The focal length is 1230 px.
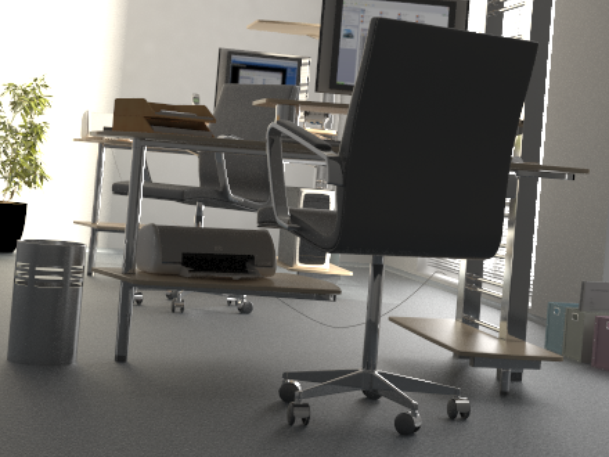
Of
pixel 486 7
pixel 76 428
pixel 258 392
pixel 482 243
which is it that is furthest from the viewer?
pixel 486 7

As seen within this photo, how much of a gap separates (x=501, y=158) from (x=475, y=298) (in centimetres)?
144

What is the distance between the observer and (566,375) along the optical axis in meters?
4.35

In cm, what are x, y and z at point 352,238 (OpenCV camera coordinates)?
(12, 3, 310)

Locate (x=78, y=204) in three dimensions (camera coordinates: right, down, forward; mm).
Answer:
(-1504, -169, 8435)

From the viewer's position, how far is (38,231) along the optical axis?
840 centimetres

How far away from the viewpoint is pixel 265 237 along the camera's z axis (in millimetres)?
4236

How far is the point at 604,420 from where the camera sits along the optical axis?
355cm

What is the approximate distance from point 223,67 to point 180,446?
4.31 metres

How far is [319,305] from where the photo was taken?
6.11 meters

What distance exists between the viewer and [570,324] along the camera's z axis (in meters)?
4.83

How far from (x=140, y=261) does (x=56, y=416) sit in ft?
3.43

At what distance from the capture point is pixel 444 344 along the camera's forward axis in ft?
12.9

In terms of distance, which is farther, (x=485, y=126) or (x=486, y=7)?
(x=486, y=7)

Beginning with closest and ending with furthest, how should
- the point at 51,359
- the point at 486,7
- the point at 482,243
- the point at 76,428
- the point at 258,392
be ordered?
the point at 76,428, the point at 482,243, the point at 258,392, the point at 51,359, the point at 486,7

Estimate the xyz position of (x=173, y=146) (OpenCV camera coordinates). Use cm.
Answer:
(-41, -27, 398)

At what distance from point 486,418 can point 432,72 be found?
40.3 inches

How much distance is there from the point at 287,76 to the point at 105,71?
1.88 meters

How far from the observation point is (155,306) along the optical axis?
5580 millimetres

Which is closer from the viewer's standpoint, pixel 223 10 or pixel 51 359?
pixel 51 359

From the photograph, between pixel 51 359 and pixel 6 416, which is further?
pixel 51 359

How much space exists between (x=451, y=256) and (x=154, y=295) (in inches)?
117

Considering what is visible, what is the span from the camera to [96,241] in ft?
22.2
